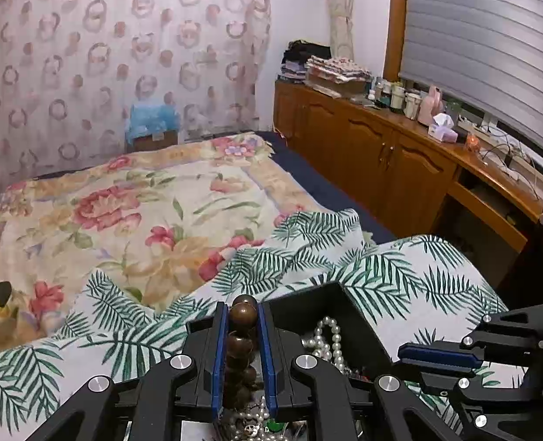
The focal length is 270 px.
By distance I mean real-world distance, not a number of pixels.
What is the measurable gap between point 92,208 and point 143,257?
0.39m

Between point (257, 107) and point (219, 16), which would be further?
point (257, 107)

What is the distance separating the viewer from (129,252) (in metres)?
0.66

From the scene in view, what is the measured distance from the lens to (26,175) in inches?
51.67

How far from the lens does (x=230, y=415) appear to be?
0.15 meters

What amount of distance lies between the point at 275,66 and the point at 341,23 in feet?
2.14

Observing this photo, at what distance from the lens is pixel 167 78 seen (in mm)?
1588

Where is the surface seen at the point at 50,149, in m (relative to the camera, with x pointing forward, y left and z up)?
(1.351, 1.502, 0.538)

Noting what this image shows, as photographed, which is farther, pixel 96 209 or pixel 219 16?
pixel 219 16

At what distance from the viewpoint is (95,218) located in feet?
2.53

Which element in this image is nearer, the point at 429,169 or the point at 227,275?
the point at 227,275

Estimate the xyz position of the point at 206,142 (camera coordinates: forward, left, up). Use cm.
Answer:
(129.5, 31.9, 40.1)

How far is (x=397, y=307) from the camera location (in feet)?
0.88

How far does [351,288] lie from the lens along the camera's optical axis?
11.21 inches

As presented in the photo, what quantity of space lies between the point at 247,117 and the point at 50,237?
1.68m

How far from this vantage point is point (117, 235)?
2.339 ft

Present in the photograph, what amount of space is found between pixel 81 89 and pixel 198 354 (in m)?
1.94

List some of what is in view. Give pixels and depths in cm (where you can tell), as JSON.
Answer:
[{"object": "floral bedspread", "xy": [138, 216], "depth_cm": 80.2}, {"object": "box", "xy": [348, 317], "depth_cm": 20.6}, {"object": "brown wooden bead bracelet", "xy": [241, 339]}]
